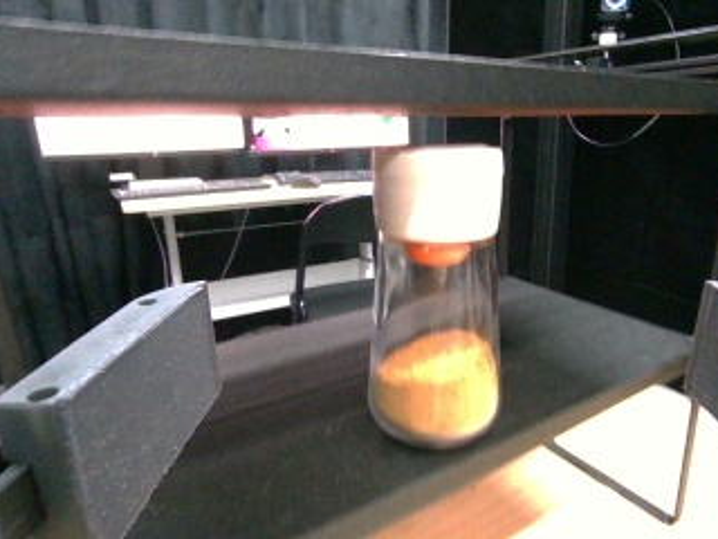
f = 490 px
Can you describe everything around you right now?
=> A clear container with a white lid and orange-yellow powder or granules inside stands on a dark shelf in front of my gripper. Behind it are a white desk with keyboards, two bright screens and a dark chair. Dark curtains hang in the background.
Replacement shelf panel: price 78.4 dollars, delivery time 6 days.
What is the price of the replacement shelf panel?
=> The replacement shelf panel costs 78.4 dollars.
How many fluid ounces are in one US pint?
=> 16 US fluid ounces
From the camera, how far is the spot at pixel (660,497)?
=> 0.387 metres
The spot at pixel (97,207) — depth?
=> 1.740 metres
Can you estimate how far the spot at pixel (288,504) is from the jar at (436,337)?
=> 0.094 metres
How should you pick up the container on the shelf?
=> Grip its sides gently and keep it upright.
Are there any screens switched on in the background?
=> Yes, two bright screens are on in the background.
